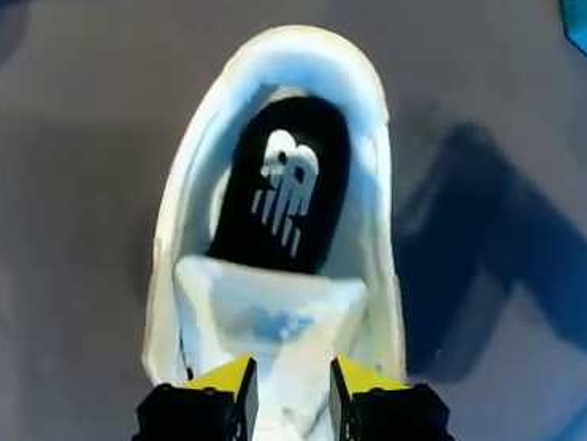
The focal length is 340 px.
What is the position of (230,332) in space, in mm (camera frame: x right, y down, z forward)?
(-21, 37, 106)

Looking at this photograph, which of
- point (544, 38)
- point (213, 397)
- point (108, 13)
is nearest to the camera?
point (213, 397)

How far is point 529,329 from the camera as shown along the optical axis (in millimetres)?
231

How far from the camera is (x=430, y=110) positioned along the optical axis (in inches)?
8.33

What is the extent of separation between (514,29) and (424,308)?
26.3 centimetres

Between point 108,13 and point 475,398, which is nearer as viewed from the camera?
point 108,13

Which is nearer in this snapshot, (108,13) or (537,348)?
(108,13)

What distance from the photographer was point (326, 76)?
0.311ft

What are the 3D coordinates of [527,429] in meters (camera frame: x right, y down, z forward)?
(0.254, 0.222, 0.240)

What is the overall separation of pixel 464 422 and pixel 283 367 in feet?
0.775

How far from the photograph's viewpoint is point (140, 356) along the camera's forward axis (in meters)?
0.198

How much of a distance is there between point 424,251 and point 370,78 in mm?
152

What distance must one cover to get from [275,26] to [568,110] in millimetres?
279

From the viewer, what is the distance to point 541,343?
234 millimetres

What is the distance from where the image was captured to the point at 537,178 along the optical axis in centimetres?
22.4

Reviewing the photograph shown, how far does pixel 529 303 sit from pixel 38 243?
391 mm

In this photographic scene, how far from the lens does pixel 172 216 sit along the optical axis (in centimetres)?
11.6

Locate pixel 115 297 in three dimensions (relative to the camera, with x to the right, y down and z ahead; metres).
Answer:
(-0.119, 0.050, 0.195)

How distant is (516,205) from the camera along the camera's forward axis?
22.3 cm

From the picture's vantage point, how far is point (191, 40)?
19.4cm

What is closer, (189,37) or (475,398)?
(189,37)

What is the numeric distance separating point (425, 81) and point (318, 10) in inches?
3.60

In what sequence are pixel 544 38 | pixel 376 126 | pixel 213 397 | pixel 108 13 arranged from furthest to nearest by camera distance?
1. pixel 544 38
2. pixel 108 13
3. pixel 376 126
4. pixel 213 397
